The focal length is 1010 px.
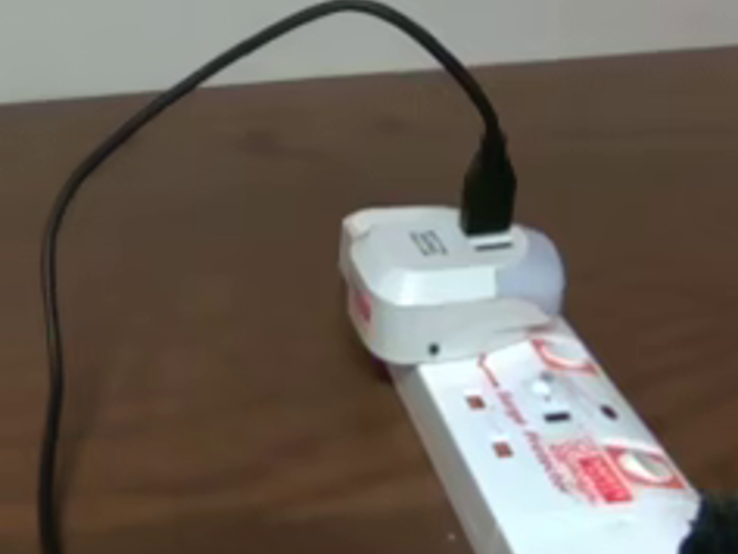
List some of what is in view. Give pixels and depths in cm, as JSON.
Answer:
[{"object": "strip", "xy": [546, 480], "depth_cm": 32.1}, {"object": "white adapter", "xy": [418, 278], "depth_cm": 35.6}]

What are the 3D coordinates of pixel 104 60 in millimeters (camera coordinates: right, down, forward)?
(-158, -130, 586)

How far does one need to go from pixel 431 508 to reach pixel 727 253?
0.730 feet

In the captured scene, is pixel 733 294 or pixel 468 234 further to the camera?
pixel 733 294

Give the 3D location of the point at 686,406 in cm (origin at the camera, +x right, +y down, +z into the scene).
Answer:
(11.0, 4.6, 40.0)

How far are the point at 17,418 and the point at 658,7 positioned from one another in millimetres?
491

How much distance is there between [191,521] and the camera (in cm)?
32.4

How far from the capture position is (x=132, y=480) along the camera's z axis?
335 mm

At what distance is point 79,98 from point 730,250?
358 millimetres

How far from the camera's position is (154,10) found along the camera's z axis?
57.8cm

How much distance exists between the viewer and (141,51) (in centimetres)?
58.9

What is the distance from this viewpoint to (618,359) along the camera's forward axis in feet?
1.376

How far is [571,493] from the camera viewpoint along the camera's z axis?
31.7 centimetres

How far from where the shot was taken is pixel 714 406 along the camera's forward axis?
0.402 metres

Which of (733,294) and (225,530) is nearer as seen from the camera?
(225,530)

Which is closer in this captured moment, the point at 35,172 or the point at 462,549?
the point at 462,549

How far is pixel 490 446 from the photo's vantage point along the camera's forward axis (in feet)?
1.090

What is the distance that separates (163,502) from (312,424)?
0.211 feet
